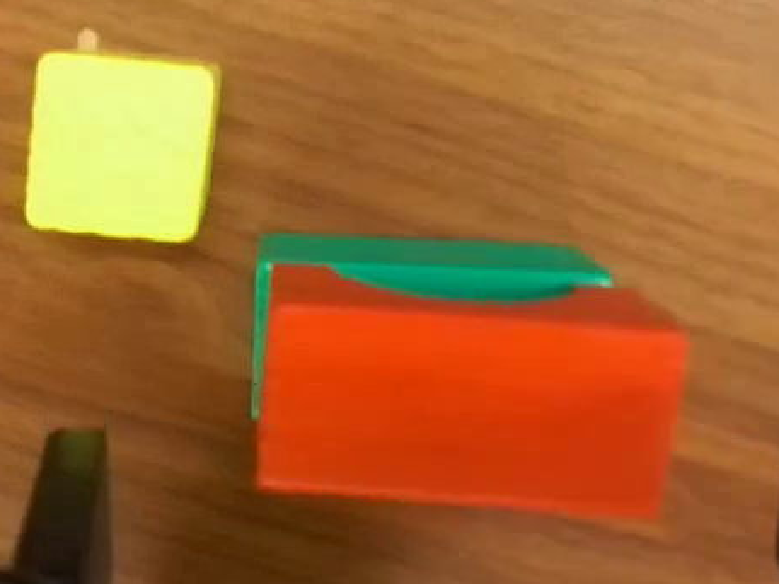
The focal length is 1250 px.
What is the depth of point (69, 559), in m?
0.124
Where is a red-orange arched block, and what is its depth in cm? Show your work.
Pixel: (440, 399)
Edge pixels: (265, 374), (678, 408)
Size in pixels = sqrt((678 - 265)**2 + (408 - 374)**2) = 414 px
Physical size ~ 5.8 cm
Depth = focal length * physical size / size in pixels = 1250 * 5.8 / 414 = 17.5 cm
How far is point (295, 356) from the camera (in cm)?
17.9
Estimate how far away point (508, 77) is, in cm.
23.2
